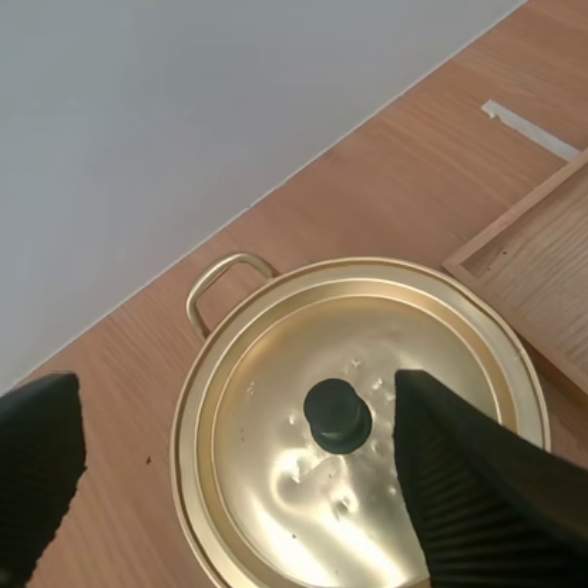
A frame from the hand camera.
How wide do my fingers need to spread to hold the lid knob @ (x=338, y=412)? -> I'd estimate 2.5 cm.
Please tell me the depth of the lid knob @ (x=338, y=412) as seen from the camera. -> 22.5 cm or so.
